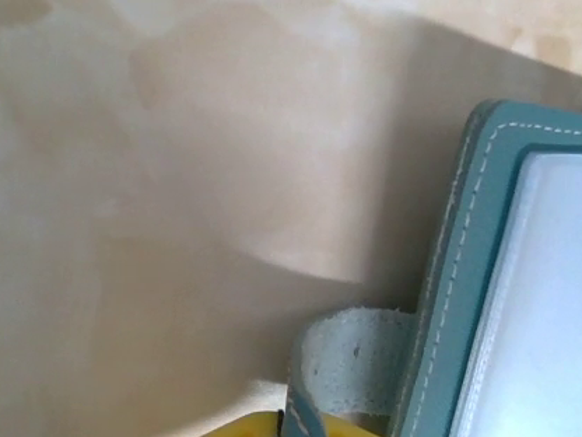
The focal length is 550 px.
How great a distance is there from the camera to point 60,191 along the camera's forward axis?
0.258ft

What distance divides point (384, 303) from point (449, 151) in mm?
32

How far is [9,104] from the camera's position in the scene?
0.073 meters

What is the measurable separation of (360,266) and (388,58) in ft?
0.122

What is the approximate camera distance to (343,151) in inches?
3.75

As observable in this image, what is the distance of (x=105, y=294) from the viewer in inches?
3.35

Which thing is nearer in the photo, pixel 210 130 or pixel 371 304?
pixel 210 130

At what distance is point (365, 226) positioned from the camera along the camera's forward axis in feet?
0.332

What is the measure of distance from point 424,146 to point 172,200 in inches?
1.85

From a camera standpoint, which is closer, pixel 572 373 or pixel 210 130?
pixel 210 130

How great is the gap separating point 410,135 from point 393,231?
0.059 ft

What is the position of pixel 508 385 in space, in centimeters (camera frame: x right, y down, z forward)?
(4.2, 3.3, 10.6)

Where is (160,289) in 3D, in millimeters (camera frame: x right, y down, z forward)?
(-21, 11, 88)

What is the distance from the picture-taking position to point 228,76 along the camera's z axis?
0.084 meters

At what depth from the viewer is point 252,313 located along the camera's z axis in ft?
0.317

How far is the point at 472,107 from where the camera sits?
4.08 inches

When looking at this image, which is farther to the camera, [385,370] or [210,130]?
[385,370]

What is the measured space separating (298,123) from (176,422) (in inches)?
2.21

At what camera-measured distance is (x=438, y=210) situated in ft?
0.351

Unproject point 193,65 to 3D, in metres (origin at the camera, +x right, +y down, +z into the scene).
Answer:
(-0.014, -0.022, 0.082)
